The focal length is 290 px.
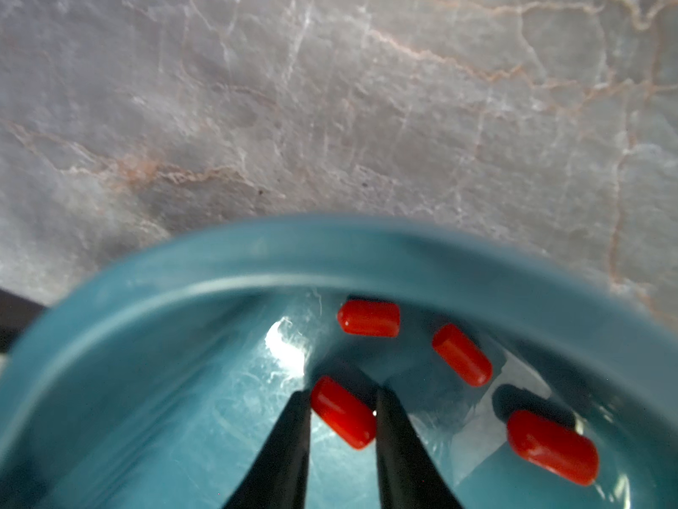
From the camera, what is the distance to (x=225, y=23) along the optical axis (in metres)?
0.08

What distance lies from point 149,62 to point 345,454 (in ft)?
0.45

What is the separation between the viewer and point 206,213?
9.4 centimetres

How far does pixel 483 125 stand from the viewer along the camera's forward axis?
0.08 meters

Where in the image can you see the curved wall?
(240,264)

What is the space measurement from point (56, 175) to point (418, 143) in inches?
4.94

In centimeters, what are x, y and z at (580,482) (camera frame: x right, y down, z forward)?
(6.9, 6.1, 8.2)

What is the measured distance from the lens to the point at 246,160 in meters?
0.09

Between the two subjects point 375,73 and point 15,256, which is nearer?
point 375,73

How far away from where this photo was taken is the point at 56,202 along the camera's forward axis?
103mm

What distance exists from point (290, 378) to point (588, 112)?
0.373 feet

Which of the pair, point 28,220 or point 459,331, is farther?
point 28,220

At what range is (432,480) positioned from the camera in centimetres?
5.9

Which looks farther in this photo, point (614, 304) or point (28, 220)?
point (28, 220)

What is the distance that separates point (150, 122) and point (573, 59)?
12.3 centimetres

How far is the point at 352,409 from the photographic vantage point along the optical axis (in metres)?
0.09

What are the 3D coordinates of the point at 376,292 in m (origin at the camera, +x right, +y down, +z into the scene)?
(0.012, 0.011, 0.089)

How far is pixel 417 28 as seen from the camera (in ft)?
0.25
